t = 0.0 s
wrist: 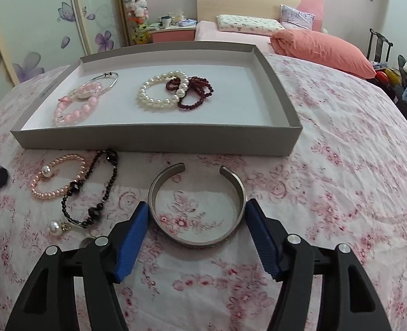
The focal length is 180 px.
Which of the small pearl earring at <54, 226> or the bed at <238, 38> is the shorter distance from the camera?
small pearl earring
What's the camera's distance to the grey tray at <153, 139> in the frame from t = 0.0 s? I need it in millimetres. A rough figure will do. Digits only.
138
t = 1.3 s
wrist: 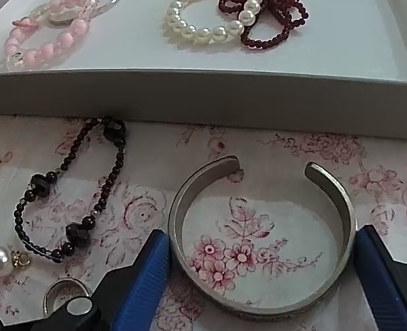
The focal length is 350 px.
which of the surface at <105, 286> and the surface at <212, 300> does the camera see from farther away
surface at <212, 300>
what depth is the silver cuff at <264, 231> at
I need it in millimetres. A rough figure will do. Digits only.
127
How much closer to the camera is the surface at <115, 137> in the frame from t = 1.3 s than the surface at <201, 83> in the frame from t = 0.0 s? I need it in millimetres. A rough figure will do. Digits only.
38
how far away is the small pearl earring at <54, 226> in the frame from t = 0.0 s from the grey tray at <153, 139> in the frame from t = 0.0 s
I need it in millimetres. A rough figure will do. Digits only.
107
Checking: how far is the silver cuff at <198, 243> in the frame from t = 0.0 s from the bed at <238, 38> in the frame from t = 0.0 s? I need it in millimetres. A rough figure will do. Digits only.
1547
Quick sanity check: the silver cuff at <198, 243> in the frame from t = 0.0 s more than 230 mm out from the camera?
No.
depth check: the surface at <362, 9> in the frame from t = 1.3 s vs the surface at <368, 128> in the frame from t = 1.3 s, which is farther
surface at <362, 9> in the frame from t = 1.3 s
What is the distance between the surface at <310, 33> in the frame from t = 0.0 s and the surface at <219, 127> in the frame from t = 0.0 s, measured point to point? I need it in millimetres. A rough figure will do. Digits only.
1282
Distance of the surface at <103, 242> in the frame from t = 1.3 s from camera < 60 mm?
No.
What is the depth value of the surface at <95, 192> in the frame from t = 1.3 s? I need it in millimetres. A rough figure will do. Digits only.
149
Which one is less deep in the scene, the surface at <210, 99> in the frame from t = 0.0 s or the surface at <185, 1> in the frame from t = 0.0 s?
surface at <210, 99> in the frame from t = 0.0 s
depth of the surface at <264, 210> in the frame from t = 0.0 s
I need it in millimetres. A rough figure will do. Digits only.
124
